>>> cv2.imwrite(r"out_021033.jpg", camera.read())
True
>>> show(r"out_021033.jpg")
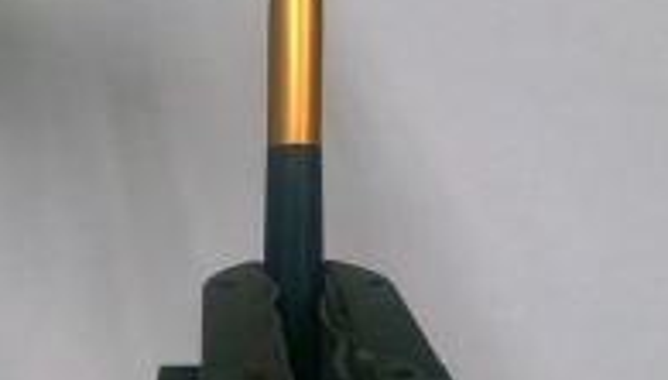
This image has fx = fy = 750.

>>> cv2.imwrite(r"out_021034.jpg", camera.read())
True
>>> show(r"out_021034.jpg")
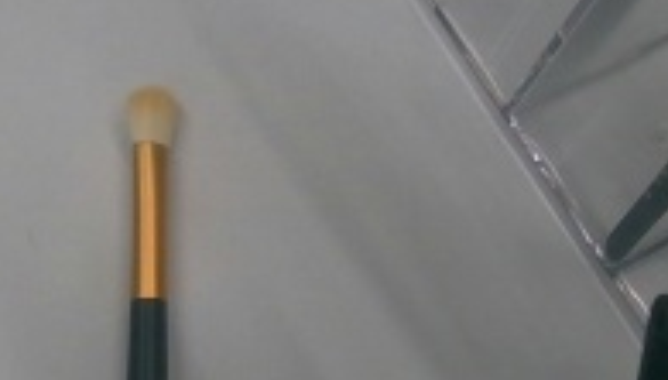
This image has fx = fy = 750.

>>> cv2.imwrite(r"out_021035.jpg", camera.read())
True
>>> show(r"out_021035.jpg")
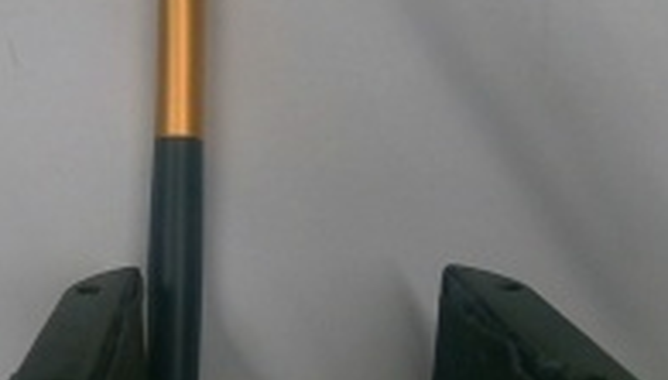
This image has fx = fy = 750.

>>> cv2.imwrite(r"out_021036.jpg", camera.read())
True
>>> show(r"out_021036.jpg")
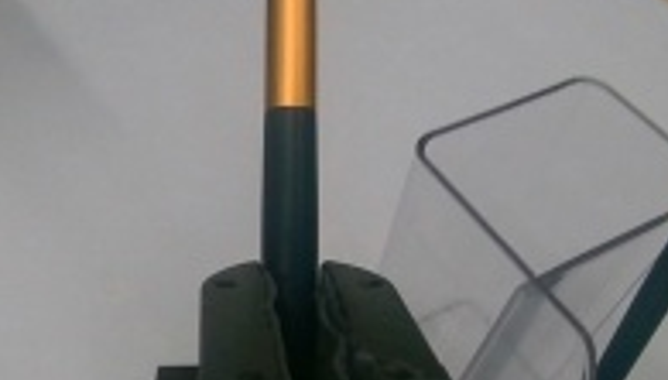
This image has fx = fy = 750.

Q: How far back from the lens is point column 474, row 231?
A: Roughly 171 mm.
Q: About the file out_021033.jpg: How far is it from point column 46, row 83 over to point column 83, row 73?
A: Best guess: 18 mm.
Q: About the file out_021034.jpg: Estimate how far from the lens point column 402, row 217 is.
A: Approximately 166 mm.
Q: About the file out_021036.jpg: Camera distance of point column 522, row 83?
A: 374 mm, roughly.
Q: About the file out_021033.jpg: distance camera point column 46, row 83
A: I'd estimate 332 mm.
